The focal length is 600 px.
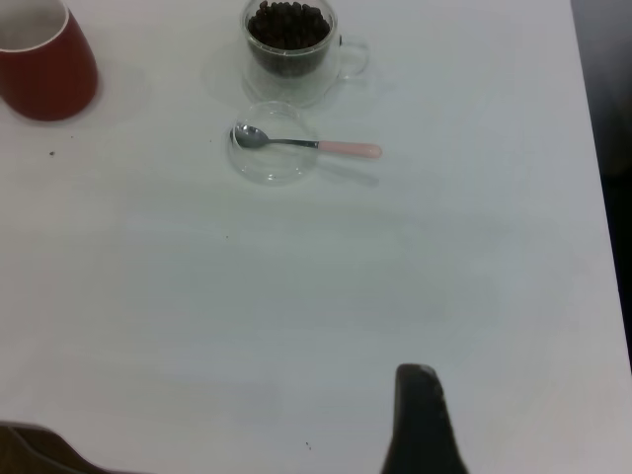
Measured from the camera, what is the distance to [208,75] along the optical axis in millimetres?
640

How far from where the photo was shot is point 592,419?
468 mm

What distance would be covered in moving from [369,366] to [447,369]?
62 mm

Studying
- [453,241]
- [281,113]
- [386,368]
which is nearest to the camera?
[386,368]

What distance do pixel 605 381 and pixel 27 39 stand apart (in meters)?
0.581

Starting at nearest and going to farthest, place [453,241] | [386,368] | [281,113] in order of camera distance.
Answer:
[386,368] → [453,241] → [281,113]

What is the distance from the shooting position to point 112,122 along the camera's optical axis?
0.605m

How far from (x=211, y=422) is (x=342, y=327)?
128 mm

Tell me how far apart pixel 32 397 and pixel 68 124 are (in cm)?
27.3

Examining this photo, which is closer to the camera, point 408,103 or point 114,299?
point 114,299

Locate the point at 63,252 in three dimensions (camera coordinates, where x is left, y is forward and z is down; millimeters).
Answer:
(217, 532, 9)

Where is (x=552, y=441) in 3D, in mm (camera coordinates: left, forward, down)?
(-183, 459, 151)

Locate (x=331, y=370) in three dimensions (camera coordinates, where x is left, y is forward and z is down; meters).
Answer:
(-0.017, 0.483, 0.103)

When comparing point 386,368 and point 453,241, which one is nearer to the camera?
point 386,368

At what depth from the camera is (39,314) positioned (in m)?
0.502

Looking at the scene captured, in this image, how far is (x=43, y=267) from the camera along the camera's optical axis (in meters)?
0.524

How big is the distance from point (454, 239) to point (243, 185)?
20.3cm

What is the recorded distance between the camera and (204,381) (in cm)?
47.7

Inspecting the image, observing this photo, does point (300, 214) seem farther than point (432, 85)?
No

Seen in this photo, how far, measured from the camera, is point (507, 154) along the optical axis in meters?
0.595

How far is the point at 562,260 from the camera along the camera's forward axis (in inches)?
21.13

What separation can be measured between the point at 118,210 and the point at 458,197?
0.317m

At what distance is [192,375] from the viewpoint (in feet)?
1.570
